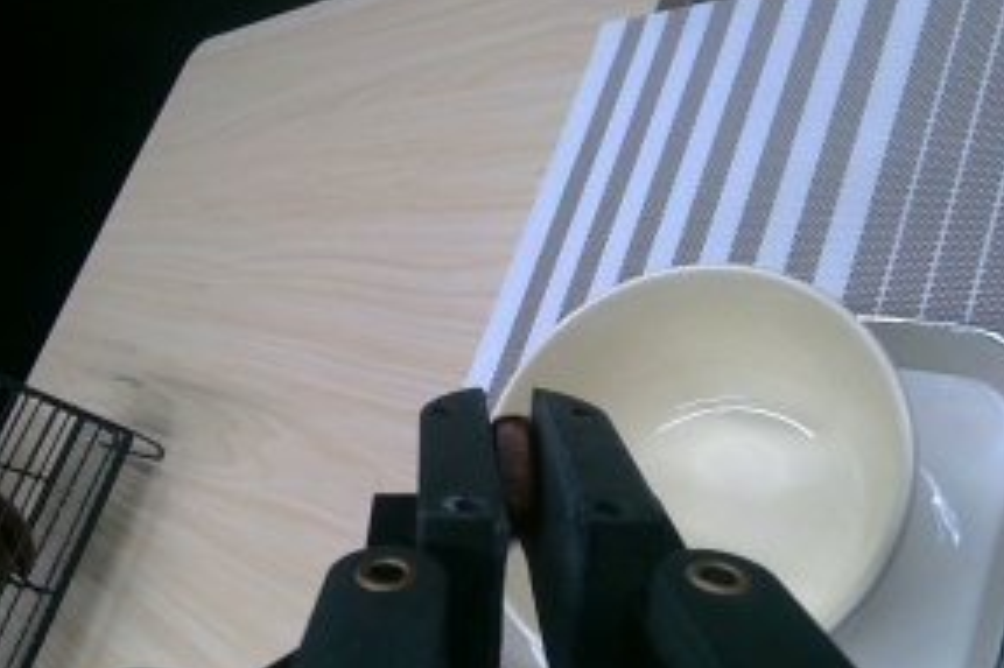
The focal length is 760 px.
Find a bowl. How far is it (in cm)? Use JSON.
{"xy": [739, 410], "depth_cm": 25.3}
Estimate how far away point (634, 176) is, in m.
0.341
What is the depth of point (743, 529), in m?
0.245
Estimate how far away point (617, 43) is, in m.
0.381
